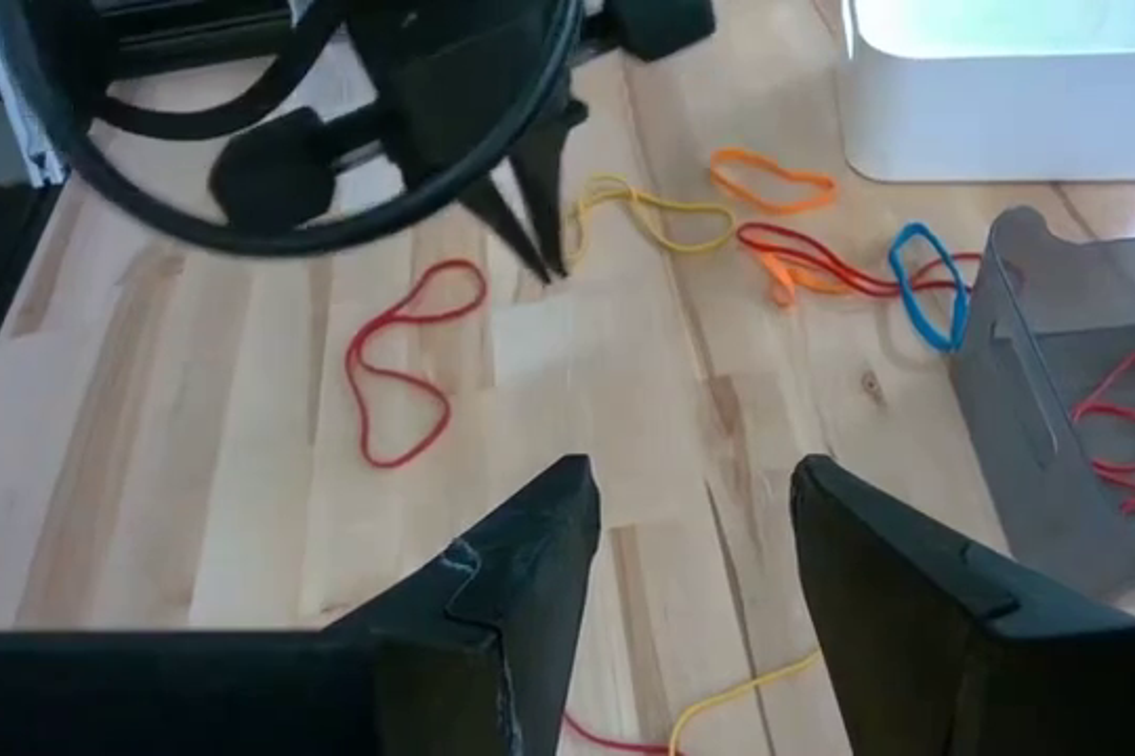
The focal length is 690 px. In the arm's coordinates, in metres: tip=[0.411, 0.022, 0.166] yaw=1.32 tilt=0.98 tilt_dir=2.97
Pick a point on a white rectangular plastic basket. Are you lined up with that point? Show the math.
White rectangular plastic basket: at (1005, 91)
Going straight down, the gripper lands at: (723, 695)
Error right in the image ≈ 0.151 m
Error up in the image ≈ 0.246 m
Image right, in the arm's axes = (cos(yaw), sin(yaw)) = (cos(1.32), sin(1.32)) = (0.248, 0.969)
Image up, in the arm's axes = (-sin(yaw), cos(yaw)) = (-0.969, 0.248)
Move = error right × image right + error up × image up = 0.151 × (0.248, 0.969) + 0.246 × (-0.969, 0.248) = (-0.201, 0.207) m
Target = tip + move = (0.411, 0.022) + (-0.201, 0.207) = (0.210, 0.229) m
Distance to move = √((-0.201)² + 0.207²) = 0.289 m
Lined up (within 0.02 m)? 0.289 ≥ 0.02, so no
